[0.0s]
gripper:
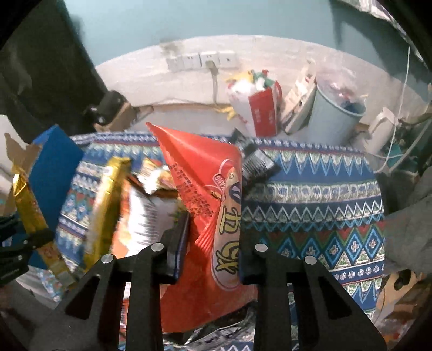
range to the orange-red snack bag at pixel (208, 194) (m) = 0.112
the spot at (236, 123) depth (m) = 0.803
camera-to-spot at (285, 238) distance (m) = 0.199
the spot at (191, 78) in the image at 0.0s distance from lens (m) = 0.738
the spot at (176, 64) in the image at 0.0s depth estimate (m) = 0.677
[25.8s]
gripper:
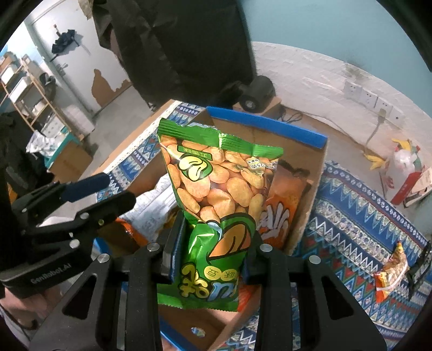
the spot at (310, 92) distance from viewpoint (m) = 0.656
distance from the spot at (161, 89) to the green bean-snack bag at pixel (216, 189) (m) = 0.734
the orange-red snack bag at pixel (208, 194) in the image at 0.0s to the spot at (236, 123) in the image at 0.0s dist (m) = 0.756
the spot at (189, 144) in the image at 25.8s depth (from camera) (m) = 0.093
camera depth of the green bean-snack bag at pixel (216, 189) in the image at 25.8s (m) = 0.078
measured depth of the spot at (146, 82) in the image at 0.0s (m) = 0.791
